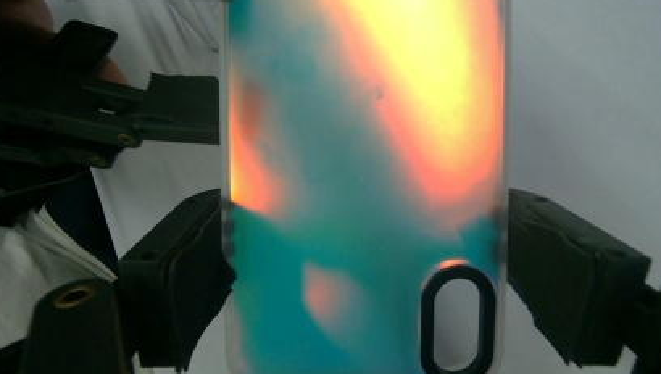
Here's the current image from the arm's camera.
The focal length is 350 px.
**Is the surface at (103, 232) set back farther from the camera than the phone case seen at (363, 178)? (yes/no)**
Yes

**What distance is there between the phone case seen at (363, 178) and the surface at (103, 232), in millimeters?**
273 mm

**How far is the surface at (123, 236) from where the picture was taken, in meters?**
0.204 m

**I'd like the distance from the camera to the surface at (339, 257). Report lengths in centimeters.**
8.7 cm

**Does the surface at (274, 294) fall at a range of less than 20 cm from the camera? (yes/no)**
Yes

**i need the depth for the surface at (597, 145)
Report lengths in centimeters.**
15.0 cm

